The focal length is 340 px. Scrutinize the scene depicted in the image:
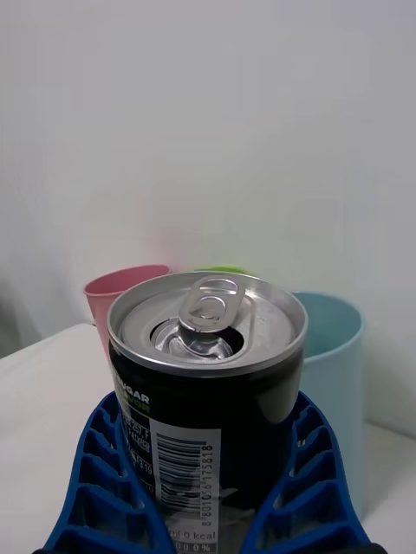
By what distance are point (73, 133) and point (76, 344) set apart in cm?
54.4

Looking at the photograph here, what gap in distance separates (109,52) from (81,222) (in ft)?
1.333

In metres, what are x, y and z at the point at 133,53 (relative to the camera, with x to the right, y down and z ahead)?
(-0.120, -0.382, 0.567)

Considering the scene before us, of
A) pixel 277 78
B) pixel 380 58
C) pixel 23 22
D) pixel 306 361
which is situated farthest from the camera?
pixel 23 22

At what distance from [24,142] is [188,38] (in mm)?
667

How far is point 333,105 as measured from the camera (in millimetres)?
389

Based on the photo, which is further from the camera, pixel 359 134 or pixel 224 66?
pixel 224 66

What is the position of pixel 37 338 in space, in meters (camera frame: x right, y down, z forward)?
(-0.733, 0.257, 1.491)

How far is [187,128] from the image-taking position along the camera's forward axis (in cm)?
54.1

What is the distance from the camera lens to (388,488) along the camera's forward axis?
15.49 inches

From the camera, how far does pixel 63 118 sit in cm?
77.2

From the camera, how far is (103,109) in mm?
666

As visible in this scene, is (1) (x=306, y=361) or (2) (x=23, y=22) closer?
(1) (x=306, y=361)

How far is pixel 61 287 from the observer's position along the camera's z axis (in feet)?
3.665

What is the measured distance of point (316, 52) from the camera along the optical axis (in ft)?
1.254

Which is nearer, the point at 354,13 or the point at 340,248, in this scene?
the point at 354,13

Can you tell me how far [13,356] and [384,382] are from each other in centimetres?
91.2

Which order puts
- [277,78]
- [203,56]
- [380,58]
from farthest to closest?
[203,56] > [277,78] > [380,58]

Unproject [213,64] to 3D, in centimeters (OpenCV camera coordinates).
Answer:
(1.3, -30.2, 47.3)

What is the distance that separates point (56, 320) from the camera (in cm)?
125.1

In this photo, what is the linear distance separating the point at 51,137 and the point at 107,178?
0.242m

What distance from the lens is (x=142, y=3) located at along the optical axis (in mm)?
520

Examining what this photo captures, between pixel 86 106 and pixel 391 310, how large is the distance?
68.1 cm
